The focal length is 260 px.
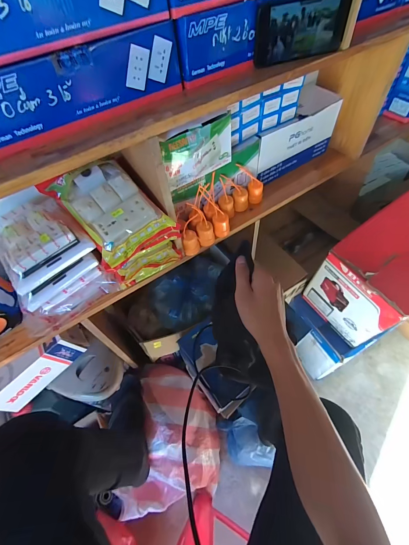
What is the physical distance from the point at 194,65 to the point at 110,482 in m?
0.818

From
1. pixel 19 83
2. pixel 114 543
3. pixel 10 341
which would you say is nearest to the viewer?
pixel 19 83

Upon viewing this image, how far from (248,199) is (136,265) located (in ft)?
1.135

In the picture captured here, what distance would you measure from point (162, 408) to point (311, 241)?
2.686 feet

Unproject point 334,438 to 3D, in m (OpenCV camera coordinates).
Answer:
(0.160, 0.206, 0.318)

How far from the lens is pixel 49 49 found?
294mm

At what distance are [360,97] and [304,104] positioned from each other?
14.5 centimetres

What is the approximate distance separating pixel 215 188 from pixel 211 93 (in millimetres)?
206

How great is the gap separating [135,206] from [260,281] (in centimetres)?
25.6

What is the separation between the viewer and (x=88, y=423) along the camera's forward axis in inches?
34.29

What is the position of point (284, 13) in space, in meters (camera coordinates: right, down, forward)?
(0.124, -0.401, 0.398)

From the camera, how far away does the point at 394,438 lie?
104.4 centimetres

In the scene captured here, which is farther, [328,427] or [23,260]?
[23,260]

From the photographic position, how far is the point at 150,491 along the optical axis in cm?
75.2

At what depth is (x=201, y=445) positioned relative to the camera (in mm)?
766

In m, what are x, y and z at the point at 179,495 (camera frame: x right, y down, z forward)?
(-0.073, 0.656, 0.757)

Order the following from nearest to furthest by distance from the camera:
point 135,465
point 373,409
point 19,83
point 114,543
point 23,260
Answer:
1. point 19,83
2. point 23,260
3. point 135,465
4. point 114,543
5. point 373,409

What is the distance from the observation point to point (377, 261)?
2.271 feet

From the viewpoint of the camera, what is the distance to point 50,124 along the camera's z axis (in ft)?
1.132

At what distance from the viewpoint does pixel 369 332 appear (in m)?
0.715

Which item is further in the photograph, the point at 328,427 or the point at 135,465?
the point at 135,465

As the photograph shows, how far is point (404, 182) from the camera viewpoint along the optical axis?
1.162 m
